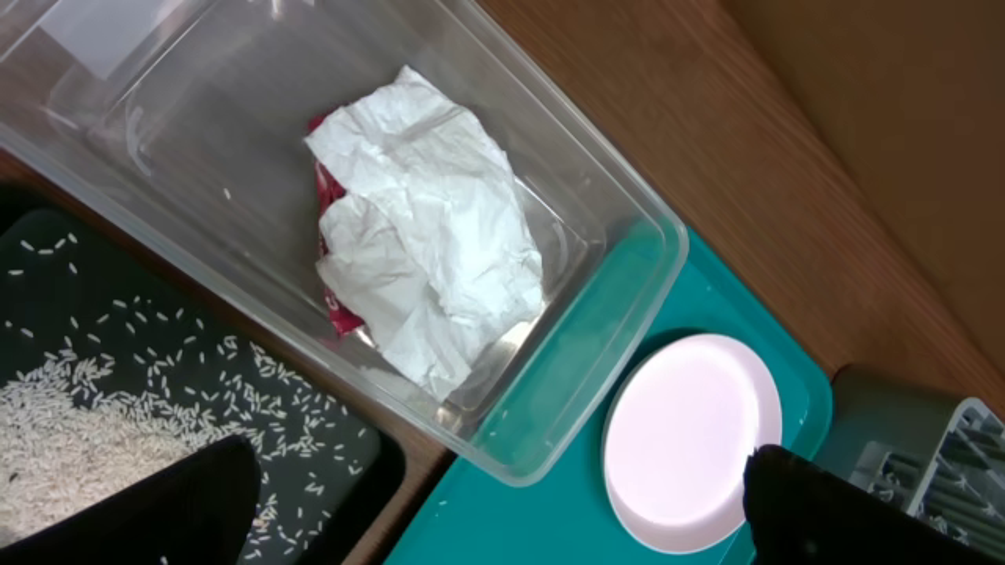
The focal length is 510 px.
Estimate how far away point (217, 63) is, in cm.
30.3
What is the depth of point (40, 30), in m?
0.266
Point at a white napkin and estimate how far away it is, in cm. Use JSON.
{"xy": [431, 266], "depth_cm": 30.5}
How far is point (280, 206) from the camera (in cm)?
32.0
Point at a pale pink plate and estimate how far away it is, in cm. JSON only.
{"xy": [696, 413], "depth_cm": 44.5}
